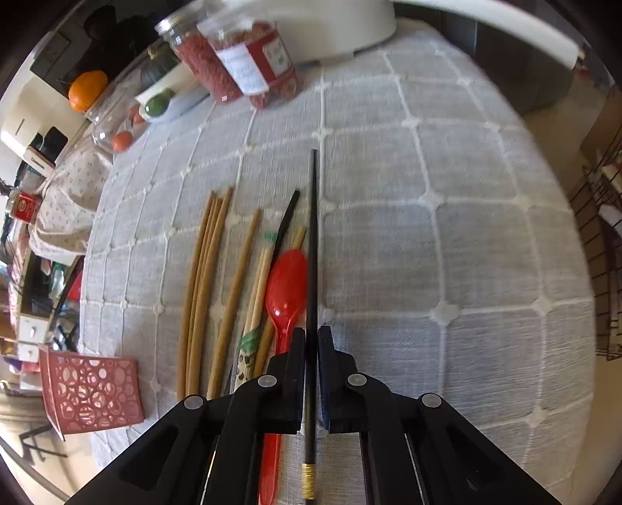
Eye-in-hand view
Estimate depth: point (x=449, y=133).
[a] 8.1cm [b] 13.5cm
b
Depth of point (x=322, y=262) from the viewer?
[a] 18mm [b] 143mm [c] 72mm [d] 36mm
b
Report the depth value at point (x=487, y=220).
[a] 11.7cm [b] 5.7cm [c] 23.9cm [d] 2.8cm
a
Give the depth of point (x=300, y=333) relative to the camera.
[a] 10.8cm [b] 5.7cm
a
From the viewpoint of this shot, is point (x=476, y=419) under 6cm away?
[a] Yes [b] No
b
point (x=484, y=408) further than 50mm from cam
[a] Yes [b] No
a
